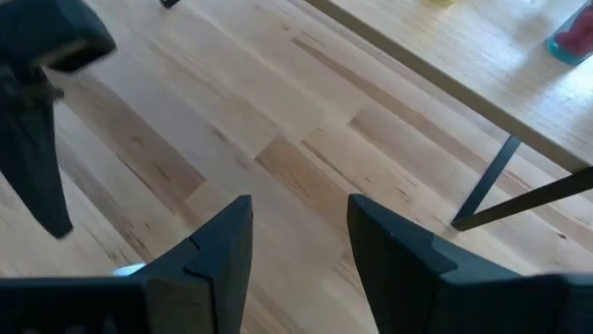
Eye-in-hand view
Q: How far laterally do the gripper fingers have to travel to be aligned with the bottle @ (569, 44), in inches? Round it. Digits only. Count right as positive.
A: 6
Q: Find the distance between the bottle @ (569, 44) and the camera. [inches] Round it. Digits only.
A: 7
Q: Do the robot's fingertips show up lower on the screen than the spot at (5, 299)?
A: no
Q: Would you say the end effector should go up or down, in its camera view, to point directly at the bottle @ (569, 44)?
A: up
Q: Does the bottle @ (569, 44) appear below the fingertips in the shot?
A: no
